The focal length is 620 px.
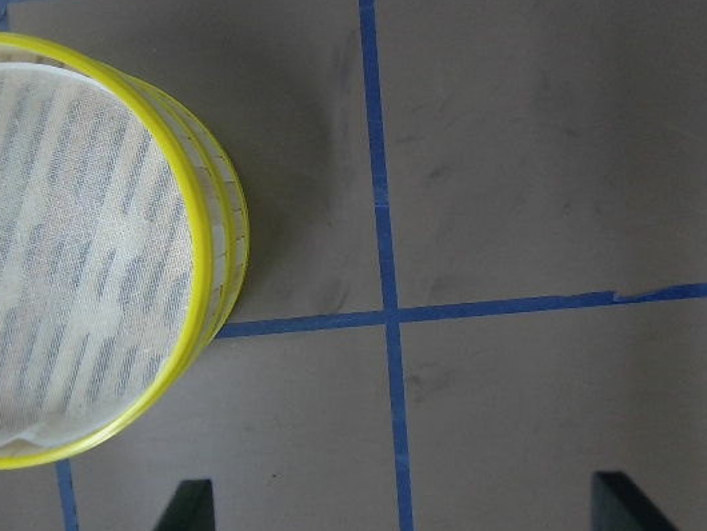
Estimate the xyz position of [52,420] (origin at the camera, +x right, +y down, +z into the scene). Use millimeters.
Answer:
(-167, 86, 344)

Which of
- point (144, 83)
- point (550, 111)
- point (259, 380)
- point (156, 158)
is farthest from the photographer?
point (259, 380)

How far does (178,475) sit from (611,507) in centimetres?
37.5

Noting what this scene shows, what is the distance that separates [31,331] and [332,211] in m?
0.195

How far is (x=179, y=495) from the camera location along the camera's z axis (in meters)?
0.136

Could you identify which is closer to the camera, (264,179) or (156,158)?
(156,158)

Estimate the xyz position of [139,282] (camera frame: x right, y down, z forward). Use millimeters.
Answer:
(-117, 9, 337)

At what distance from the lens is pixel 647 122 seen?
16.03 inches

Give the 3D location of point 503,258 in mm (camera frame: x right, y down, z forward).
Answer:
(103, -5, 421)

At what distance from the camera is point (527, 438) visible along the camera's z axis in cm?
43.8

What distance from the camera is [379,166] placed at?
414 millimetres

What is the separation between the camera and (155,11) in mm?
402

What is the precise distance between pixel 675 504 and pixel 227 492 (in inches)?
12.71

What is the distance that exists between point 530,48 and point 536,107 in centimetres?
3.8

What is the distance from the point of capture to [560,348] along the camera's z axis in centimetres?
42.9

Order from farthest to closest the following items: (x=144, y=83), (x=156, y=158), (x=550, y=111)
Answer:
(x=550, y=111) → (x=144, y=83) → (x=156, y=158)

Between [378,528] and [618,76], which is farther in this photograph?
[378,528]

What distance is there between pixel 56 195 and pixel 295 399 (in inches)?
8.12

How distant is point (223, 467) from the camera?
1.457 feet

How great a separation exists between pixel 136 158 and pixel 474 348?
25.2cm

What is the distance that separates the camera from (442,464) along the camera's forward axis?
44.1 cm

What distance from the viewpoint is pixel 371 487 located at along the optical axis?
17.51 inches
